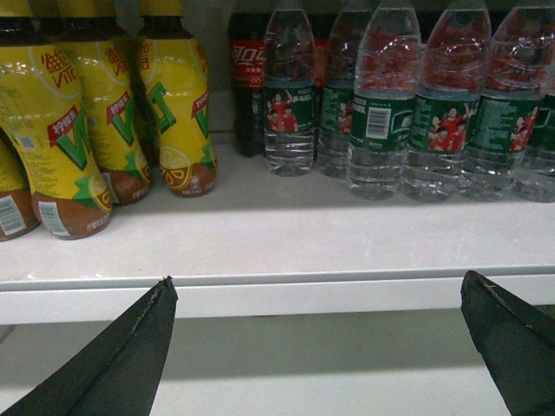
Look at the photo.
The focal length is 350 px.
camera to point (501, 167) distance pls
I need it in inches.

Roughly 14.9 in.

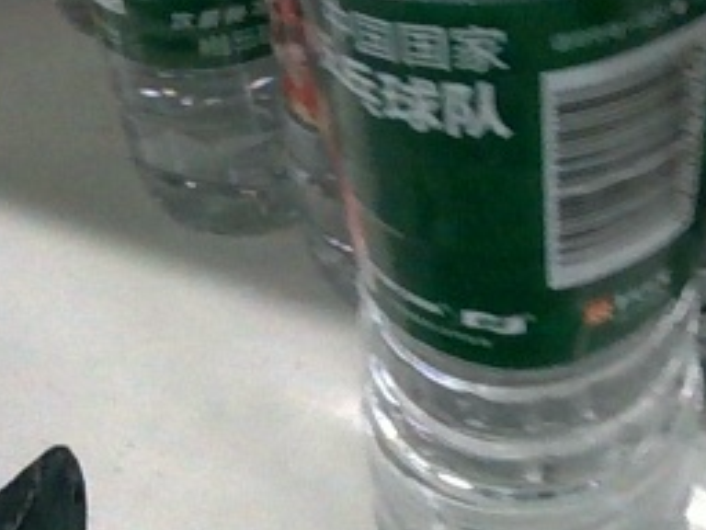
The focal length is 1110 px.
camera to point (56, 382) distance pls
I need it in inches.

Roughly 11.5 in.

